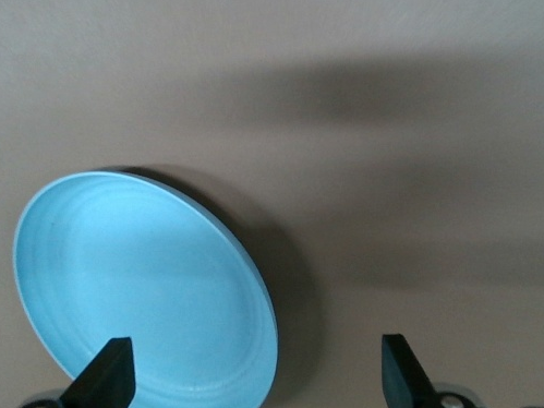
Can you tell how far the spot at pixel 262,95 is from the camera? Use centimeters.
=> 22.2 centimeters
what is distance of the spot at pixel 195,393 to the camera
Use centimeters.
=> 31.3 centimeters
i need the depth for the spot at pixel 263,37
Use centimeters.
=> 21.0 centimeters
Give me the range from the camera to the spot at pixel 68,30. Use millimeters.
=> 248 millimeters
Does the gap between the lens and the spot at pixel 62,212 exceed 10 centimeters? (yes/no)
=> yes
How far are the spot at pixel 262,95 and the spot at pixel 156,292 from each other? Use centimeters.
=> 15.7 centimeters
